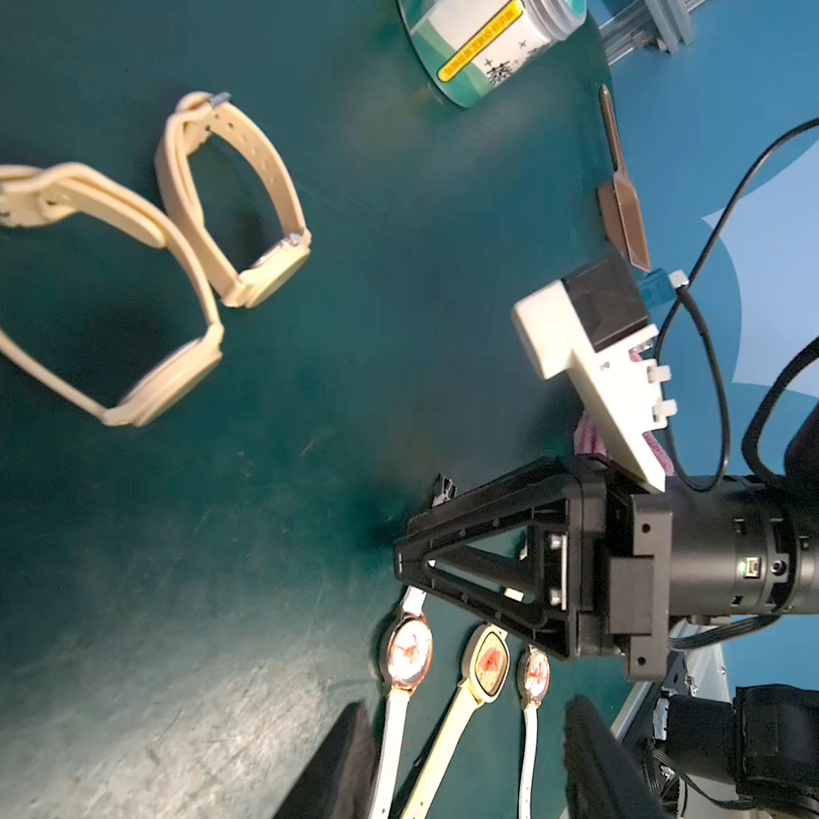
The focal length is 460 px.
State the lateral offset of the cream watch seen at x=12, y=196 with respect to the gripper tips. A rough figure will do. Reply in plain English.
Something like 12 centimetres to the left.
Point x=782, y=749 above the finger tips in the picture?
No.
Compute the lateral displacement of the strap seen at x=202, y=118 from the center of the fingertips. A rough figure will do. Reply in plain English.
Close to 9 centimetres to the left.
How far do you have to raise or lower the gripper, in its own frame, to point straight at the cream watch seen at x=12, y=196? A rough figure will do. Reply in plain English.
Go 9 centimetres up.
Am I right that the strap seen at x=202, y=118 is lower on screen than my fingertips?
No.
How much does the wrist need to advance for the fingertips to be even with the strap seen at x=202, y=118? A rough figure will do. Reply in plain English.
About 13 centimetres along the axis.
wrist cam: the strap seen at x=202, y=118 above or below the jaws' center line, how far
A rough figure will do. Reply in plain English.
You need 11 centimetres up.
